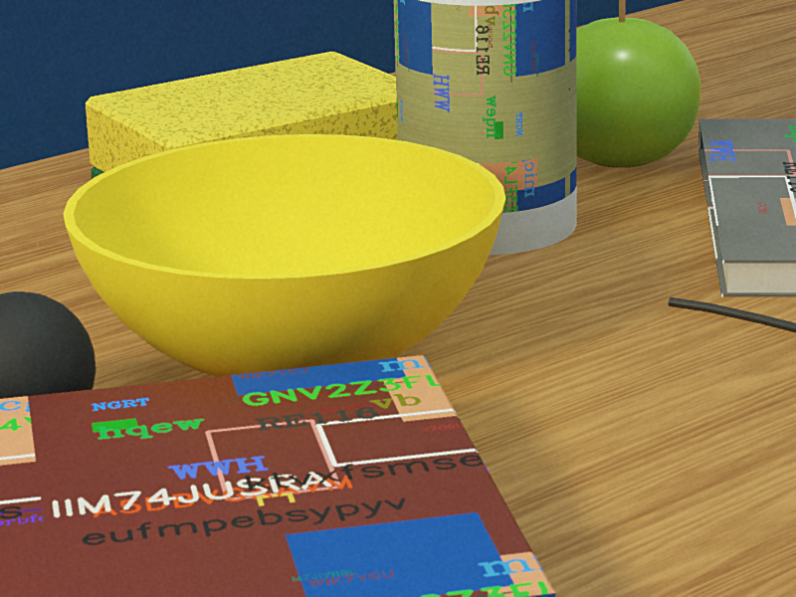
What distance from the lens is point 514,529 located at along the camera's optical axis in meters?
0.536

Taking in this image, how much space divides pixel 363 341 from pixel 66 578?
15.7cm

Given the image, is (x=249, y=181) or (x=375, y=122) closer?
(x=249, y=181)

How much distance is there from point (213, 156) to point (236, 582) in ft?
0.839

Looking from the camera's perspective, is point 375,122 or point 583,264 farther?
point 375,122

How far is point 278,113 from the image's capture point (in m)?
0.828

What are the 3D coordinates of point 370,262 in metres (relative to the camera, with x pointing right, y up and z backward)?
(-0.009, 0.012, -0.739)

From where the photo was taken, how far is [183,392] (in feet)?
2.022

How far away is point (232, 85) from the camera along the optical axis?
0.865m

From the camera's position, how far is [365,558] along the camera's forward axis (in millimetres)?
524

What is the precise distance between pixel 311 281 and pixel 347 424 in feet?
0.174

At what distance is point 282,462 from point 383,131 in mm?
292

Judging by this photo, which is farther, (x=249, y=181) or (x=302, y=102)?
(x=302, y=102)

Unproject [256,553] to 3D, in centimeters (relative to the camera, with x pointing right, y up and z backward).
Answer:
(-3.3, -5.9, -52.8)

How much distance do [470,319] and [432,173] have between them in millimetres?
49

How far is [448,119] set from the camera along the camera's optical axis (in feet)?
2.516

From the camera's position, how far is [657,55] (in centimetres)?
83.8

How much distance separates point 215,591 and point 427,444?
89mm

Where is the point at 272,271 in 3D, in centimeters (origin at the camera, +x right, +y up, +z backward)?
(-4.1, 0.9, -74.3)

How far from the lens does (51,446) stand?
0.586 meters

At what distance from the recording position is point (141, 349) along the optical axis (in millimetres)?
711
